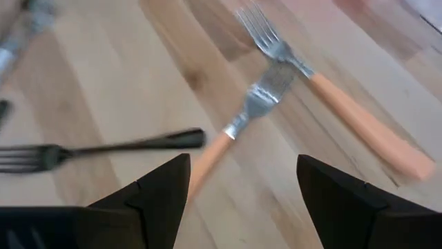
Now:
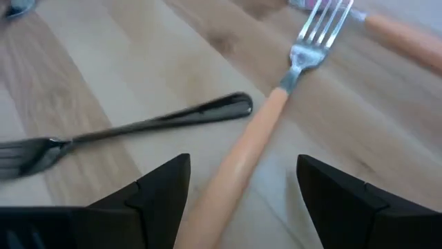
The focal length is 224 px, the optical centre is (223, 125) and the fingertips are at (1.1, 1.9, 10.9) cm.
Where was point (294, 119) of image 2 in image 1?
[235, 156]
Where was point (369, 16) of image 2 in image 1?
[316, 73]
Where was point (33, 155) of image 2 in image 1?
[46, 157]
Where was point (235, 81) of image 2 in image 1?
[198, 116]
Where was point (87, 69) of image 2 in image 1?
[89, 90]
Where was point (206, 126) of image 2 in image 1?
[170, 151]
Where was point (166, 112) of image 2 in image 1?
[143, 136]
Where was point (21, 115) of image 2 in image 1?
[38, 122]
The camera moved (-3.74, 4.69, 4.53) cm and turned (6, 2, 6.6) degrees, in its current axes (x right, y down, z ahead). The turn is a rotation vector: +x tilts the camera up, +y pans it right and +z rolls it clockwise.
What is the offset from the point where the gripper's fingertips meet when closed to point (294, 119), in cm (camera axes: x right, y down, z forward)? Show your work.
In image 1: (235, 156)
Lens distortion: small
With the camera's turn undone = (235, 156) rotated by (-6, -2, -6.6) degrees = (232, 179)
Shift in x = 232 − 294 = -62 px
Pixels from centre = 232 − 223 = 9 px
Depth = (focal length × move right − pixels from centre × move ahead) / shift = (224 × (-3.74) − 9 × 4.53) / (-62) = (-837.76 − 40.77) / (-62) = -878.53 / (-62) = 14.2 cm
Right of the camera = (x − centre x) × depth / focal length = (294 − 223) × 14.2 / 224 = 4.5 cm
Down from the camera = (y − centre y) × depth / focal length = (119 − 125) × 14.2 / 224 = -0.4 cm
From the fingertips = (right, down, depth) − fingertips = (4.5, -0.4, 14.2) − (1.1, 1.9, 10.9) = (3.4, -2.3, 3.3) cm
Is that point where the fingertips would close? no
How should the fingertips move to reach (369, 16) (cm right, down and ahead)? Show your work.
In image 1: (316, 73)
Lens distortion: small
With the camera's turn undone = (316, 73) rotated by (-6, -2, -6.6) degrees = (300, 88)
Shift in y = 88 − 16 = 72 px
Pixels from centre = 88 − 125 = -37 px
Depth = (focal length × move down − pixels from centre × move ahead) / shift = (224 × 4.69 − (-37) × 4.53) / 72 = (1050.56 − (-167.61)) / 72 = 1218.17 / 72 = 16.9 cm
Right of the camera ≈ 11.1 cm
Down from the camera ≈ -8.4 cm
From the fingertips = (right, down, depth) − fingertips = (11.1, -8.4, 16.9) − (1.1, 1.9, 10.9) = (10.0, -10.3, 6.0) cm
Is that point where the fingertips would close? no
